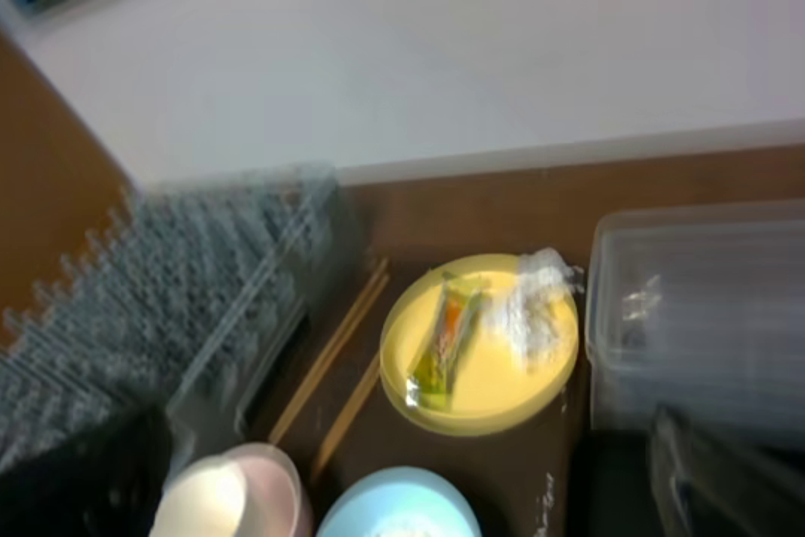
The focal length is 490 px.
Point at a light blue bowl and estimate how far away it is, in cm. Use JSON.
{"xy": [398, 492], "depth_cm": 34.6}
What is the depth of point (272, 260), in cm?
51.7
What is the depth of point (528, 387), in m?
0.408
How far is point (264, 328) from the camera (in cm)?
49.7
